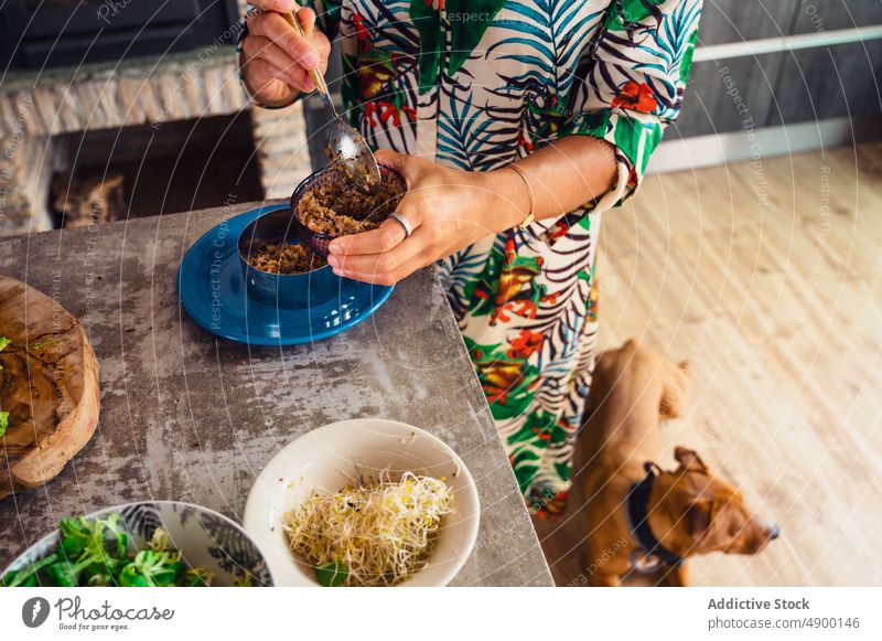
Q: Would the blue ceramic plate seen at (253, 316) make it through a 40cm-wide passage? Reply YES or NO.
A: YES.
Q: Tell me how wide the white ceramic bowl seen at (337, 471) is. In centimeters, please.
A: 18.5
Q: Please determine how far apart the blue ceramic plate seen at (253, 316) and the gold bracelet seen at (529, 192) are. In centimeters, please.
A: 28.7
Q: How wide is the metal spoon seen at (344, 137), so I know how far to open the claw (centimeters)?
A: 3.3
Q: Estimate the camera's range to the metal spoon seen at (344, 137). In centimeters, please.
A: 104.2
